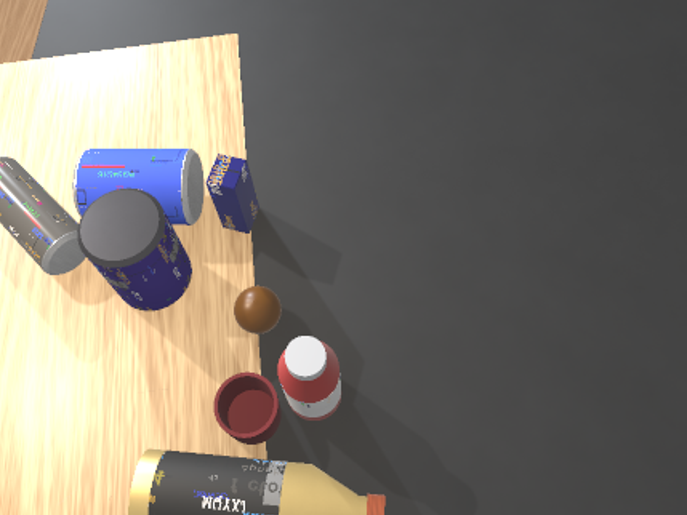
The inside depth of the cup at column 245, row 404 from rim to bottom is 1.6 in.
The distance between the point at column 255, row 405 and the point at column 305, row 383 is 4.2 in.
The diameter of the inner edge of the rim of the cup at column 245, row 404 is 1.8 in.
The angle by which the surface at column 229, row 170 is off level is 0 deg.
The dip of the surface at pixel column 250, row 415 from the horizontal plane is 0 deg.
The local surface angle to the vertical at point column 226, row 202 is 0 deg.
